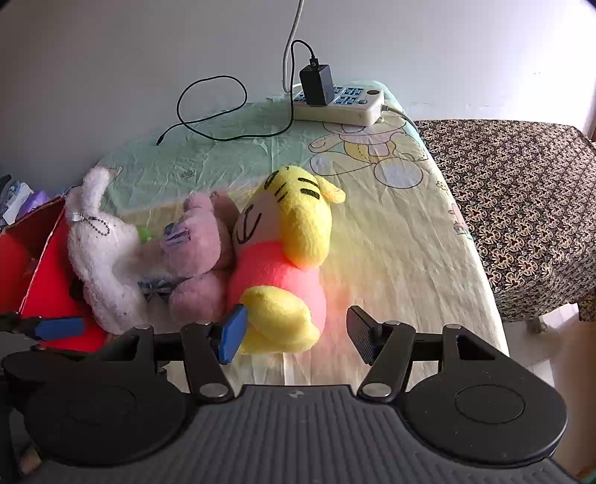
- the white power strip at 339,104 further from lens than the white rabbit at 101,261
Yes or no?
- yes
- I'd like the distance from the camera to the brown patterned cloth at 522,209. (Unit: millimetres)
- 389 mm or so.
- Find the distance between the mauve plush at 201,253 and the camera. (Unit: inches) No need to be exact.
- 7 in from the camera.
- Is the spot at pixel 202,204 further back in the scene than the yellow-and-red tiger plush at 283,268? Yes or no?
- yes
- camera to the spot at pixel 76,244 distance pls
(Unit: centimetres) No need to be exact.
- It's 19 cm away.
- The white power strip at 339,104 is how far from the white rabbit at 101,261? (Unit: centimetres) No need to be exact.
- It's about 39 cm.
